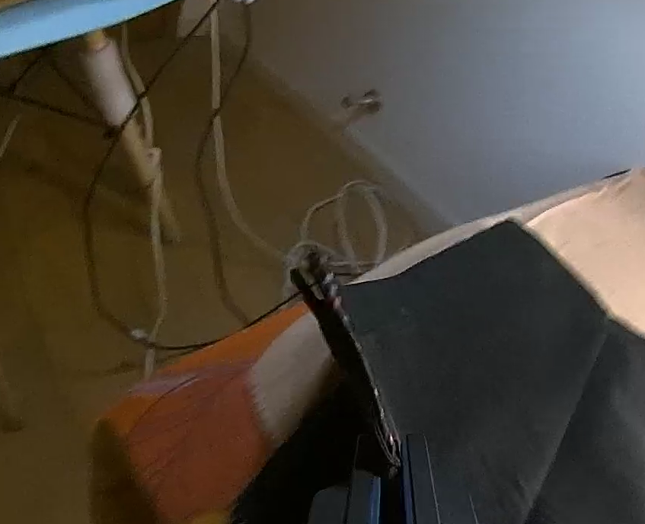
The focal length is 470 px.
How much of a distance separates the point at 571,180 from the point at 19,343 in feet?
2.538

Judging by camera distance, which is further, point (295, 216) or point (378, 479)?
point (295, 216)

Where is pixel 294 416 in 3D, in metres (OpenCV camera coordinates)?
(-0.010, 0.050, 0.146)

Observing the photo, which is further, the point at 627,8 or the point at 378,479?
the point at 627,8

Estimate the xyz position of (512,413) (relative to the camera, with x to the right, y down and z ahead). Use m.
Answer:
(0.066, 0.052, 0.148)

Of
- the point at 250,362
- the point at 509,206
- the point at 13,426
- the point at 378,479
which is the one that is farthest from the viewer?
the point at 509,206

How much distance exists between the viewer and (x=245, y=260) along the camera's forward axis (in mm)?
666

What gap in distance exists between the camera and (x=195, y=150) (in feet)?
2.701

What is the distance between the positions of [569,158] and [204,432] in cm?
62.5

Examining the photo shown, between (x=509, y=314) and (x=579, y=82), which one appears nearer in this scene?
(x=509, y=314)

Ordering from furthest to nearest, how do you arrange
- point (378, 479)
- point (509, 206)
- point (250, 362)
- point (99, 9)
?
point (509, 206)
point (99, 9)
point (250, 362)
point (378, 479)

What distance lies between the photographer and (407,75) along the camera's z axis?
30.30 inches

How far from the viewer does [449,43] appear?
2.250 ft

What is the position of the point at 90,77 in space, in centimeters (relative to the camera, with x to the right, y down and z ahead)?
(-25.4, -20.4, 43.5)

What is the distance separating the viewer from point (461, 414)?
0.145 m

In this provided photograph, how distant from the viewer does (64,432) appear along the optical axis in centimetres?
44.1

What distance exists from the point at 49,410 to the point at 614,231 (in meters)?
0.584

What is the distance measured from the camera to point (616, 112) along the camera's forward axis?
0.513 meters

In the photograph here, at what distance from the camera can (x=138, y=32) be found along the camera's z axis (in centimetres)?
113.0

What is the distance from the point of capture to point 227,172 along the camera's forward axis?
79.5 cm

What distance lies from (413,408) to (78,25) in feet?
1.013

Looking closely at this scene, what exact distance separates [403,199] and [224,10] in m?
0.768

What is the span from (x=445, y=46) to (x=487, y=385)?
68.3 cm
